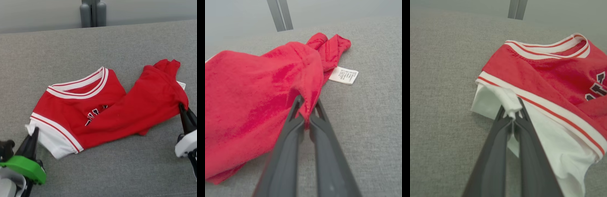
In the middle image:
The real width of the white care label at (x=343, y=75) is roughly 3.1 centimetres.
